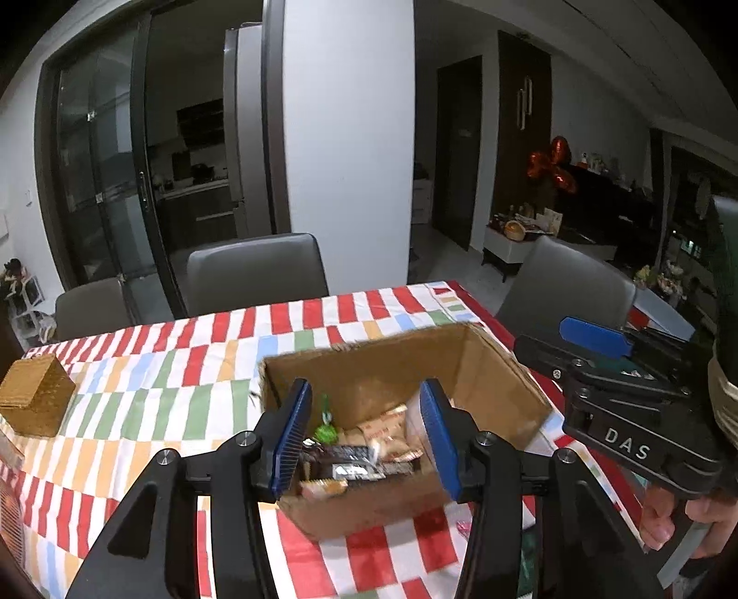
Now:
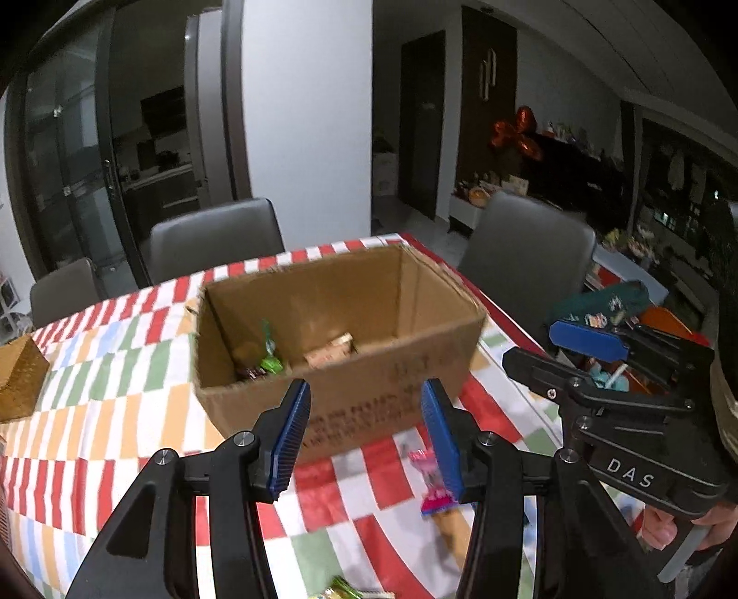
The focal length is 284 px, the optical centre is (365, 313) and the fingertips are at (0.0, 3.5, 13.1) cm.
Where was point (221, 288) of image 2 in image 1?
[282, 364]
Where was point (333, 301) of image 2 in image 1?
[392, 375]
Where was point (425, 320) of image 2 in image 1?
[484, 398]
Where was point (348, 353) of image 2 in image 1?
[404, 425]
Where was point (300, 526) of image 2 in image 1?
[351, 587]
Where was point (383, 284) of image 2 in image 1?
[443, 359]
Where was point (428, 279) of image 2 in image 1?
[494, 362]
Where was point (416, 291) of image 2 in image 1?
[478, 370]
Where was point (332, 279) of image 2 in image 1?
[395, 355]
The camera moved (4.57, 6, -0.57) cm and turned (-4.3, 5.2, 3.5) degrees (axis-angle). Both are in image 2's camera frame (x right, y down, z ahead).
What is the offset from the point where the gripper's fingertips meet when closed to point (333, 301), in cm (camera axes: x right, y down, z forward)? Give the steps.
In image 1: (392, 375)
Lens distortion: small
With the camera's turn undone = (392, 375) rotated by (4.3, -5.2, -3.5) degrees = (369, 352)
Disparity in y = 352 - 301 = 51 px
Pixels from centre = 352 - 313 = 39 px
Depth = (focal length * move down - pixels from centre * move ahead) / disparity = (284 * 6 - 39 * (-0.57)) / 51 = (1704 - (-22.23)) / 51 = 1726.23 / 51 = 33.8 cm
Right of the camera = (x - centre x) * depth / focal length = (333 - 365) * 33.8 / 284 = -3.8 cm
Down from the camera = (y - centre y) * depth / focal length = (301 - 313) * 33.8 / 284 = -1.4 cm
Offset = (right, down, depth) - fingertips = (-3.8, -1.4, 33.8) - (0.0, 3.5, 13.1) = (-3.8, -4.9, 20.7) cm
Between the fingers? no
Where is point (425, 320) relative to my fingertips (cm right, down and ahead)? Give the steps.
In image 1: (484, 398)
Lens distortion: too large to triangulate
Depth: about 32.1 cm
Right of the camera = (x - centre x) * depth / focal length = (425 - 365) * 32.1 / 284 = 6.8 cm
Down from the camera = (y - centre y) * depth / focal length = (320 - 313) * 32.1 / 284 = 0.8 cm
Offset = (right, down, depth) - fingertips = (6.8, 0.8, 32.1) - (0.0, 3.5, 13.1) = (6.8, -2.7, 19.0) cm
Between the fingers? no
